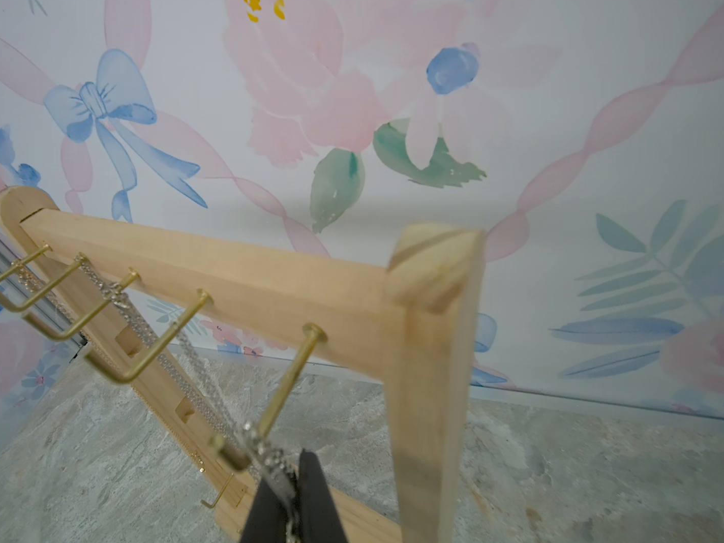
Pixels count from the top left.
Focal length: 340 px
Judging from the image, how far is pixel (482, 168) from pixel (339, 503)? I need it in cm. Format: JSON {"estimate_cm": 33.1}
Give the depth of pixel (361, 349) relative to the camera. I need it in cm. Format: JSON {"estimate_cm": 8.1}
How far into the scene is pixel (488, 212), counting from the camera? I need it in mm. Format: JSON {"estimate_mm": 308}
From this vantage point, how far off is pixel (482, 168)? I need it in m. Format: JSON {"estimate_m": 0.284}
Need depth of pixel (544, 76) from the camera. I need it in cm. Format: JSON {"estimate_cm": 24.0}
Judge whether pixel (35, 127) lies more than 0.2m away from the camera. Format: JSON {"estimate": true}
